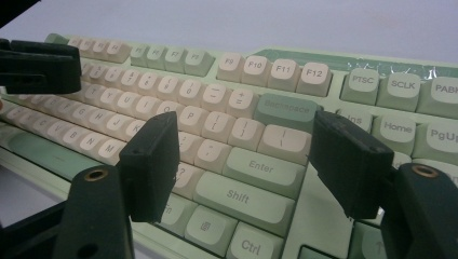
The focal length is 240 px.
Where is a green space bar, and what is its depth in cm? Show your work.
Position in the image: (51, 155)
Edges: (47, 170), (58, 145)
Size in pixels = sqrt((58 - 47)^2 + (170 - 145)^2) = 27 px
Real size ≈ 1.8 cm
Depth = focal length * real size / size in pixels = 240 * 1.8 / 27 = 16.0 cm
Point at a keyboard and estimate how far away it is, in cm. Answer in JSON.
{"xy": [253, 207], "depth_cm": 11.2}
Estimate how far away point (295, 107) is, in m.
0.133
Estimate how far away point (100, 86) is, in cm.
18.8
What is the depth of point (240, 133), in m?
0.136
